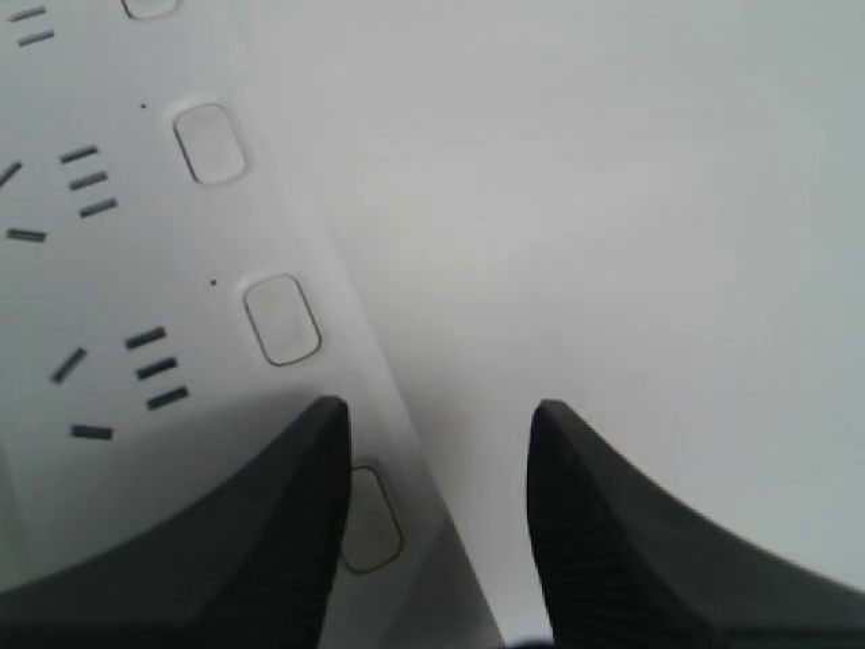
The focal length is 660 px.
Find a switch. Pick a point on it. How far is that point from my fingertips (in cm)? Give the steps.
Where the fingertips would meet: pixel (439, 484), depth ~ 12.0 cm
Switch: pixel (206, 131), depth ~ 14.4 cm
Forward = object depth - fingertip depth = 14.4 - 12.0 = 2.4 cm
Right of the fingertips ~ -5.0 cm
Down from the fingertips ~ -6.9 cm
Straight-line distance = sqrt(forward**2 + right**2 + down**2) = sqrt(2.4**2 + (-5.0)**2 + (-6.9)**2) = 8.9 cm
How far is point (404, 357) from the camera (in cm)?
16.2
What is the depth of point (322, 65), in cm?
17.9
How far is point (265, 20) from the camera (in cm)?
18.0
